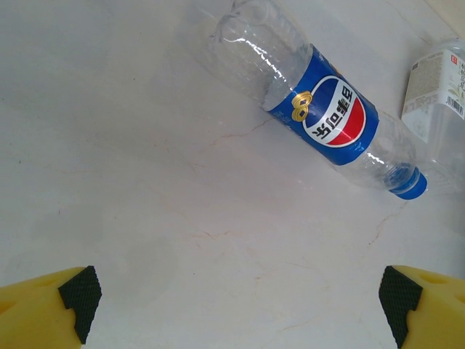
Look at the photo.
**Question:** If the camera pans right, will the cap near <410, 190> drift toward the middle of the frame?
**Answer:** yes

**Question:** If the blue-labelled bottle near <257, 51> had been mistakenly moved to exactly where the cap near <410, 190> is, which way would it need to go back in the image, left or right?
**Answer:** left

